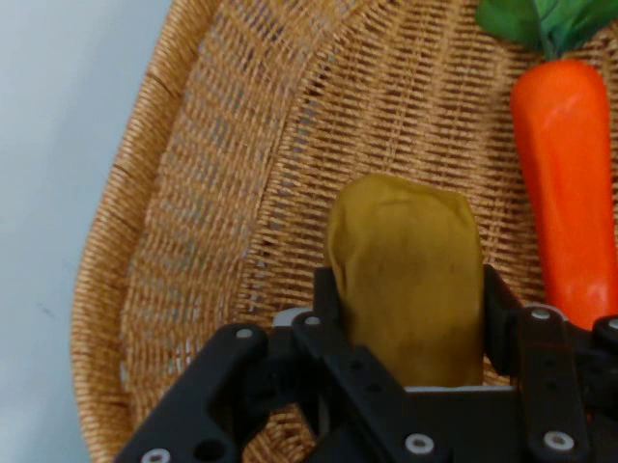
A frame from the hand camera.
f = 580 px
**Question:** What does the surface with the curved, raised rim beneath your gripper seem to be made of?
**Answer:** It seems to be made of woven wicker or a similar tan fibre.

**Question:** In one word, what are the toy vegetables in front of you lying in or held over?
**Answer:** Basket

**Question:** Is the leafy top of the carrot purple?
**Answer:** No, it's green.

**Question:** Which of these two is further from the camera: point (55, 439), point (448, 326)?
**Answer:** point (55, 439)

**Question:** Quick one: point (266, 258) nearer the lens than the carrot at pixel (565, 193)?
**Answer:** no

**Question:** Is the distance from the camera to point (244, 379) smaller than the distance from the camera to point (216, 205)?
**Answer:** yes

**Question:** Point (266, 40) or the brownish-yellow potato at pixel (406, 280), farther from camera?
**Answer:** point (266, 40)

